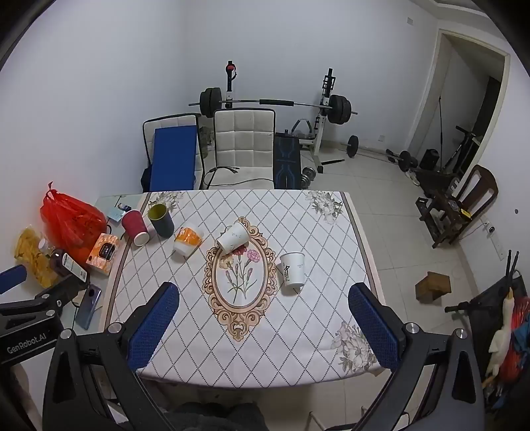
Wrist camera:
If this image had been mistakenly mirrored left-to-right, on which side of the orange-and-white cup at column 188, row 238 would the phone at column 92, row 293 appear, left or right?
right
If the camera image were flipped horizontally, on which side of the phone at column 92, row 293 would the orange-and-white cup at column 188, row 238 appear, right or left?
left
